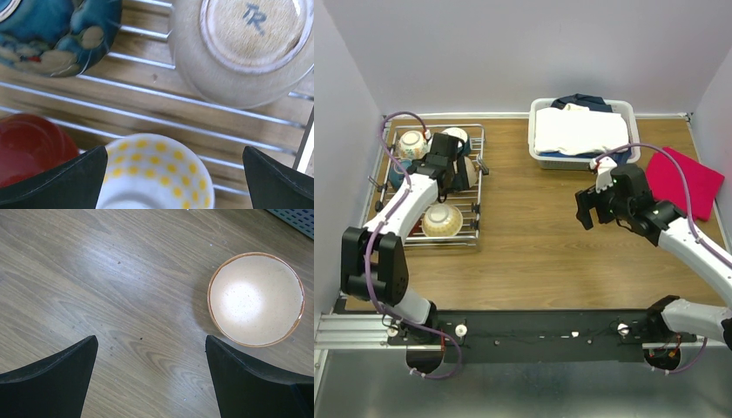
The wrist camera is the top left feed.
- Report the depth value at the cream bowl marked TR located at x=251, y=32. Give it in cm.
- 13.3 centimetres.
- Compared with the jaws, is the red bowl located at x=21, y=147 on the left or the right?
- Left.
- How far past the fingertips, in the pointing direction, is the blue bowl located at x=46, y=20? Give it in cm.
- 6.4 centimetres.
